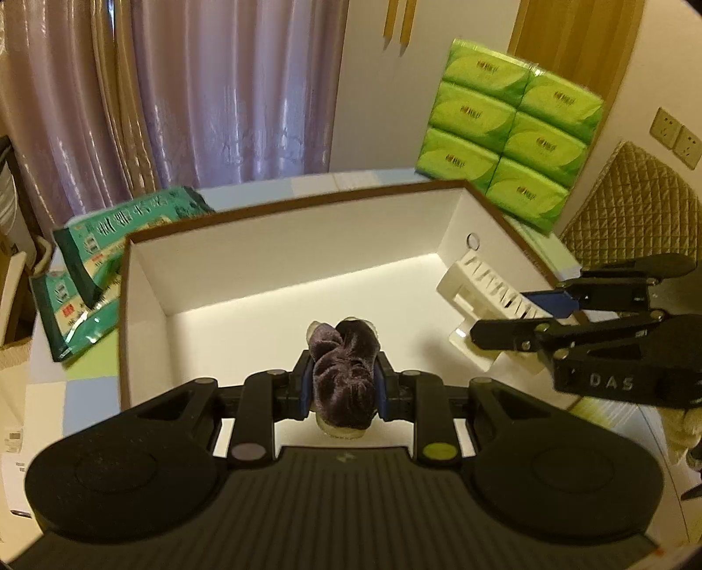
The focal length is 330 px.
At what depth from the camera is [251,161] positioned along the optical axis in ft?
4.275

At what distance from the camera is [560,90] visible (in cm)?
35.4

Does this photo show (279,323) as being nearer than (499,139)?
Yes

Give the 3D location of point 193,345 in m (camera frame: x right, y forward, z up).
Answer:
(-0.149, 0.294, -0.064)

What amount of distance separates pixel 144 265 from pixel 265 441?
247 millimetres

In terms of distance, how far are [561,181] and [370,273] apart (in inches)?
13.90

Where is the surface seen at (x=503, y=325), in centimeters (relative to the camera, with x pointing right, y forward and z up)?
(8.8, 16.6, -2.6)

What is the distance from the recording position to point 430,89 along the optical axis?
2.218 ft

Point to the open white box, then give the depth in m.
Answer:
(281, 263), 0.320 m

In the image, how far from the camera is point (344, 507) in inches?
1.82

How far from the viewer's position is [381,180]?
0.527 meters

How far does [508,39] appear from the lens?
1.371 feet

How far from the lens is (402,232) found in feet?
1.173

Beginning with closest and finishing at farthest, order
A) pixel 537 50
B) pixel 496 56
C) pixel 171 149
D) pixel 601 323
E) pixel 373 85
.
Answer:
pixel 601 323
pixel 496 56
pixel 537 50
pixel 373 85
pixel 171 149

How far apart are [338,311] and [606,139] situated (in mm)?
938

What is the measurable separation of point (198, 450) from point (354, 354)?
91 millimetres

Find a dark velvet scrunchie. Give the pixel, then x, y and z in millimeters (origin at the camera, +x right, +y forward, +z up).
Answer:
(345,368), at (0, 134, -37)

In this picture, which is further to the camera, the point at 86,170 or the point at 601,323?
the point at 86,170

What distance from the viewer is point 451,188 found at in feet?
1.091
